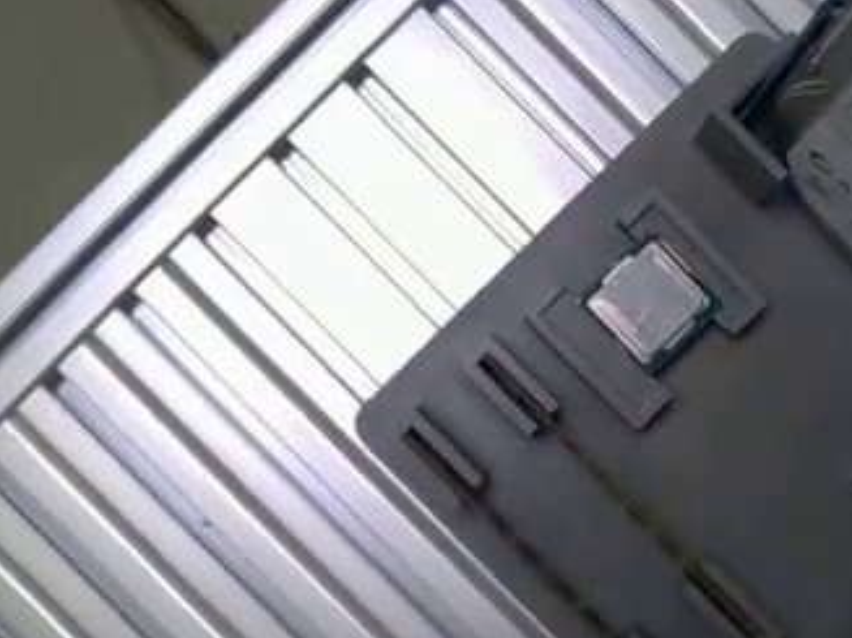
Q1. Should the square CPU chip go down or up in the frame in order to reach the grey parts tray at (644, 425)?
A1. down

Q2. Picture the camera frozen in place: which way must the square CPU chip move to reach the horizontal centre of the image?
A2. left

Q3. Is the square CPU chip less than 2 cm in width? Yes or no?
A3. no

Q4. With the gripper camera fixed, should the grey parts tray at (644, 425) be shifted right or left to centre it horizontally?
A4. left

